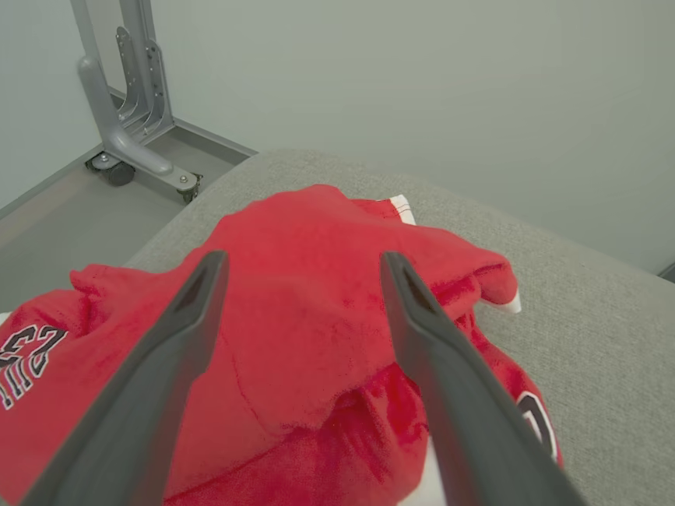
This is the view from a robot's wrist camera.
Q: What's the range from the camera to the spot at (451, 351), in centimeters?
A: 7.7 centimeters or so.
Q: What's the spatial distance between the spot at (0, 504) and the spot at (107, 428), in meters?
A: Estimated: 0.179 meters.
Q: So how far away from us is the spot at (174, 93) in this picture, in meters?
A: Close to 0.744 meters.
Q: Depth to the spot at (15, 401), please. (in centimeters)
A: Around 14.3 centimeters.
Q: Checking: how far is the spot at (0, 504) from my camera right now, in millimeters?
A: 154 millimeters.
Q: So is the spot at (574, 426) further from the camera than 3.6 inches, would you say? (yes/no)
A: yes
